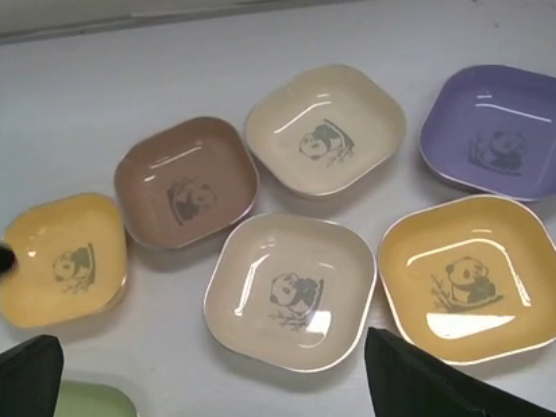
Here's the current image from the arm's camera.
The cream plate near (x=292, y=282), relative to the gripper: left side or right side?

right

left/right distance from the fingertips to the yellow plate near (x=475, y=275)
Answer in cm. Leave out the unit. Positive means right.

+22.6

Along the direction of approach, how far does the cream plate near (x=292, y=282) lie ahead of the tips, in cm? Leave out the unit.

24.3

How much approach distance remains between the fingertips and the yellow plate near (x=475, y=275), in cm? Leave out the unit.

22.3

